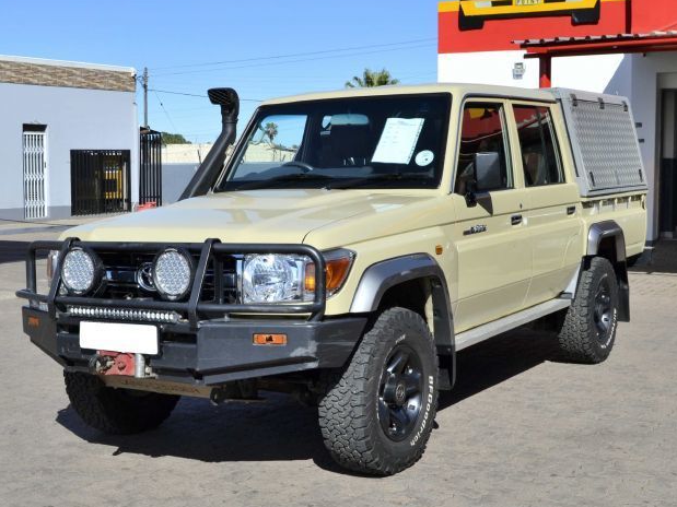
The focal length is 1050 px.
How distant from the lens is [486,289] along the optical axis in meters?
6.37

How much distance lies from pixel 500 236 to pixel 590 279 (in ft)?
5.76

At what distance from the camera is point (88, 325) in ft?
17.1

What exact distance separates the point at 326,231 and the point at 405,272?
1.79 ft

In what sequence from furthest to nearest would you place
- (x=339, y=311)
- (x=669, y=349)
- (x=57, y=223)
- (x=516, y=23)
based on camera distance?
(x=57, y=223), (x=516, y=23), (x=669, y=349), (x=339, y=311)

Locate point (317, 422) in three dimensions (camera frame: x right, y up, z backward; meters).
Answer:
(-0.13, -1.05, -6.57)

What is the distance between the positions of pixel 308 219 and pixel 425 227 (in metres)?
0.78

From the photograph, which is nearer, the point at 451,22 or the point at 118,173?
the point at 451,22

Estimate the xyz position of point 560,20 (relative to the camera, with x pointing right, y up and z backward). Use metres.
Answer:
(3.76, 3.95, -17.90)

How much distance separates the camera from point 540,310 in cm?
731

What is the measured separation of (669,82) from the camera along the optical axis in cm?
1614

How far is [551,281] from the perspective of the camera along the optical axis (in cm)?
746

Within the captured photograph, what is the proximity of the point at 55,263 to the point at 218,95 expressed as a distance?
3669mm

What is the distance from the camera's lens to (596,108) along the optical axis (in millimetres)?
8694

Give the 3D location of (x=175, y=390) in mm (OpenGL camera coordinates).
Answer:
(-801, -675, -5162)

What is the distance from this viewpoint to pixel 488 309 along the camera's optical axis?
648 centimetres

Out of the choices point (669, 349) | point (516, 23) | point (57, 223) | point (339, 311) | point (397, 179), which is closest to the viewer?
point (339, 311)

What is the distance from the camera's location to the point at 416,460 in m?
5.54

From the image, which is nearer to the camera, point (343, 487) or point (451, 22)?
point (343, 487)

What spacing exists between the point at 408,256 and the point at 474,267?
34.4 inches

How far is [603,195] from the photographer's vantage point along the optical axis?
824cm

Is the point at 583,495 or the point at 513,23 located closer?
the point at 583,495

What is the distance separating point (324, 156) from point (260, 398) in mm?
1790
